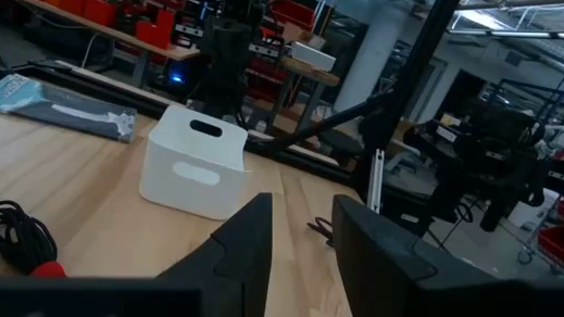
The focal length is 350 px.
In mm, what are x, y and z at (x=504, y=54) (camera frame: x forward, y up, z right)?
(4578, 1351, 2896)

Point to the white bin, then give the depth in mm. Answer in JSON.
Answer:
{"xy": [197, 160], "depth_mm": 429}

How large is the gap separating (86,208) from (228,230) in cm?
37.2

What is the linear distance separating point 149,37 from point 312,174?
1547mm

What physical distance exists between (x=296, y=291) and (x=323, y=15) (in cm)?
394.0

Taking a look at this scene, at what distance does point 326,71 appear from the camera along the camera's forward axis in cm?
232.3

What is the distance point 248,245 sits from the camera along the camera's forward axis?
0.07 meters

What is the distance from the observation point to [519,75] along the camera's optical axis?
4.58 meters

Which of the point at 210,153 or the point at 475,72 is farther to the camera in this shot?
the point at 475,72

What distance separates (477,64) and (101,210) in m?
5.22

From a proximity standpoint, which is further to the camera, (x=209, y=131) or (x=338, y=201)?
(x=209, y=131)

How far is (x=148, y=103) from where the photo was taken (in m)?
0.75

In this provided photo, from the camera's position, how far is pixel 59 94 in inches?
24.38

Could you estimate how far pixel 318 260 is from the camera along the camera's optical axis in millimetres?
484

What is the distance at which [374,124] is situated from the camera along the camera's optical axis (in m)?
0.79

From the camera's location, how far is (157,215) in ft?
1.40

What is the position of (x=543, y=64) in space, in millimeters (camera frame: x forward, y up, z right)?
(4535, 1210, 3368)

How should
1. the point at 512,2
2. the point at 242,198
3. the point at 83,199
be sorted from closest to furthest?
the point at 83,199, the point at 242,198, the point at 512,2

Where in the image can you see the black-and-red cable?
(16, 240)
